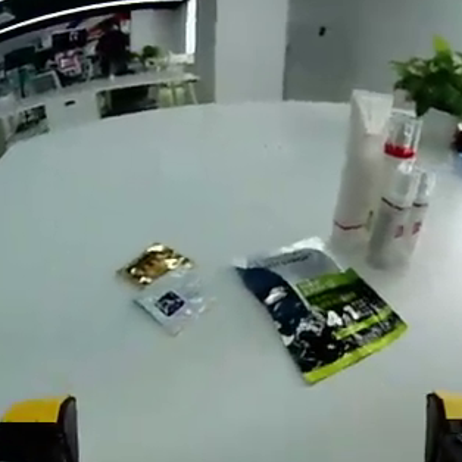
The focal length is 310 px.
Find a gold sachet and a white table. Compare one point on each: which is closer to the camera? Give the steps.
Gold sachet: at (152, 264), depth ≈ 33.6 cm
White table: at (108, 169), depth ≈ 55.3 cm
Comparison: 33.6 < 55.3
Closer to the camera: gold sachet
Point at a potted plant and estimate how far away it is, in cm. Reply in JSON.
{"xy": [448, 81], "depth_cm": 69.3}
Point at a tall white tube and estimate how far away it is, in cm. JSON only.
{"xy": [356, 177], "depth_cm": 30.6}
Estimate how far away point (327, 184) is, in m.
0.51
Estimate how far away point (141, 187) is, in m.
0.49
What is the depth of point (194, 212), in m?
0.42
